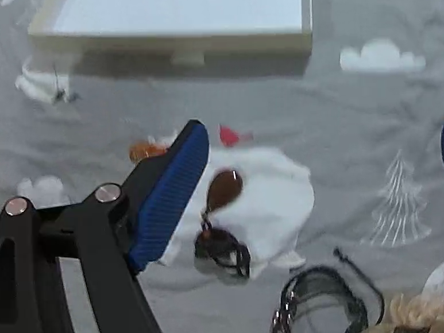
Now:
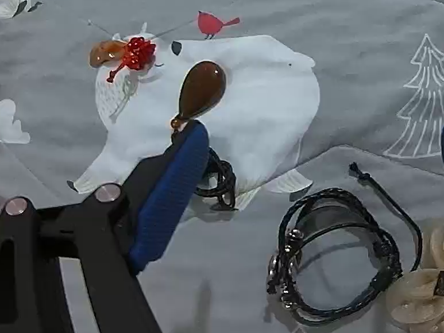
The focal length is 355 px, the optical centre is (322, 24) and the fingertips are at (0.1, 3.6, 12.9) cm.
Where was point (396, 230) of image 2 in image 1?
[365, 296]
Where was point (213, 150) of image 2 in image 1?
[233, 235]
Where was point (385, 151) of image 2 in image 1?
[361, 240]
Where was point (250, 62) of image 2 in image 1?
[261, 170]
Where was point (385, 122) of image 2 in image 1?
[362, 219]
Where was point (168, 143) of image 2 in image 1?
[198, 228]
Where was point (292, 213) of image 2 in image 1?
[290, 282]
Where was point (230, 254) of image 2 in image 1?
[244, 308]
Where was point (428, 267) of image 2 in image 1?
[387, 322]
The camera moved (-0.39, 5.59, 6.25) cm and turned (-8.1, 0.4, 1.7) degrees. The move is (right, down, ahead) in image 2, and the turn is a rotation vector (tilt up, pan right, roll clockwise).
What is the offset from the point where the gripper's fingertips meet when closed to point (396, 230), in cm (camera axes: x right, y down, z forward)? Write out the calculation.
Match in image 1: (365, 296)
Lens distortion: too large to triangulate
Estimated depth ≈ 15.8 cm
Right of the camera ≈ 3.8 cm
Down from the camera ≈ 10.6 cm
From the fingertips = (right, down, depth) − fingertips = (3.8, 10.6, 15.8) − (0.1, 3.6, 12.9) = (3.7, 7.0, 2.9) cm
Is that point where the fingertips would close? no
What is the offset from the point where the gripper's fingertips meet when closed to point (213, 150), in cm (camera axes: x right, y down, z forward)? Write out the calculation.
Match in image 1: (233, 235)
Lens distortion: too large to triangulate
Estimated depth ≈ 17.8 cm
Right of the camera ≈ -5.9 cm
Down from the camera ≈ 6.9 cm
From the fingertips = (right, down, depth) − fingertips = (-5.9, 6.9, 17.8) − (0.1, 3.6, 12.9) = (-6.0, 3.3, 4.9) cm
Is that point where the fingertips would close? no
